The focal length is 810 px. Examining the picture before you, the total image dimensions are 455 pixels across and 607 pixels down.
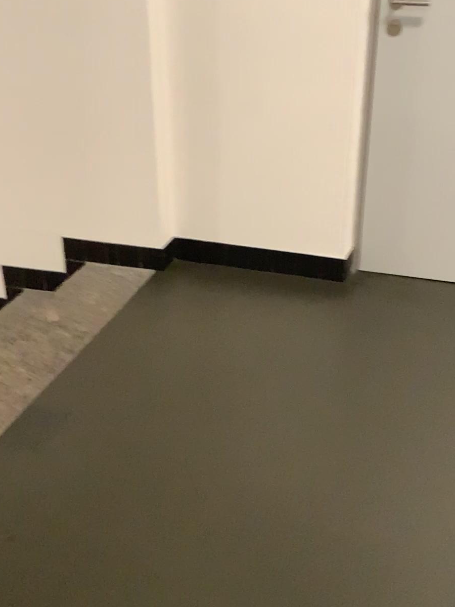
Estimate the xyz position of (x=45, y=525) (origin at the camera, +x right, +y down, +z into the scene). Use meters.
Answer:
(-0.44, 0.53, 1.95)

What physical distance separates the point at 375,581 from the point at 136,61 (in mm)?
1947

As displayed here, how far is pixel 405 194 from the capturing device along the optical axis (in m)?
3.03

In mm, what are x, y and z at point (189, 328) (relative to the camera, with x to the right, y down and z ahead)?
(-131, 84, 2817)

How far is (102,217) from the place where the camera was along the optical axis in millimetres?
3226

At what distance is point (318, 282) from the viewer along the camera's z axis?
10.2ft

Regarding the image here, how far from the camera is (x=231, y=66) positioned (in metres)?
2.90

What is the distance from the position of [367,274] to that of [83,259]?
45.8 inches

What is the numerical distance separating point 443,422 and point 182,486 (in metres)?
0.79

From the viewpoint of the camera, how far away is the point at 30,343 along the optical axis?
2730 mm

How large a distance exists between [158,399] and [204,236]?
3.30 feet

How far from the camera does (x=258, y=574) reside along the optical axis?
1.82 meters

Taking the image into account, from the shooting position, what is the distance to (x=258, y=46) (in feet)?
9.30

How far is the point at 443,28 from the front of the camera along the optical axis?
2712mm

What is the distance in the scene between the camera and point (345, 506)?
2.01 m

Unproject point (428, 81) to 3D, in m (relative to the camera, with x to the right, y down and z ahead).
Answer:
(0.70, -0.78, 2.81)

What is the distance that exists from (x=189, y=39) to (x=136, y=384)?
4.18ft
